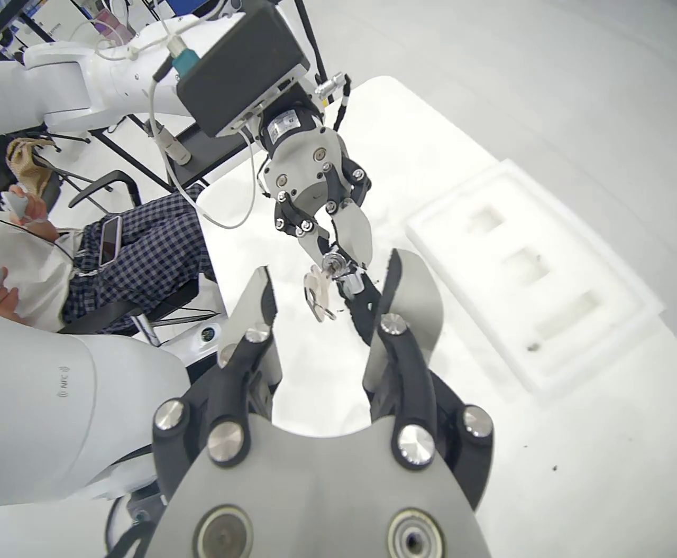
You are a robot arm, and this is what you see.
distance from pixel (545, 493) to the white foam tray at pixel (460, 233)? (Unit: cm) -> 37.4
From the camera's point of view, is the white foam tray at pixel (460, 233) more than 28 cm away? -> yes
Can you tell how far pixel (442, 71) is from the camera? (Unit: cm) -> 130.7
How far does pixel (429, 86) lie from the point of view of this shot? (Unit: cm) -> 129.7
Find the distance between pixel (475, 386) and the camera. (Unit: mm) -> 354
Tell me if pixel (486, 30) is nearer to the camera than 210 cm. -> yes
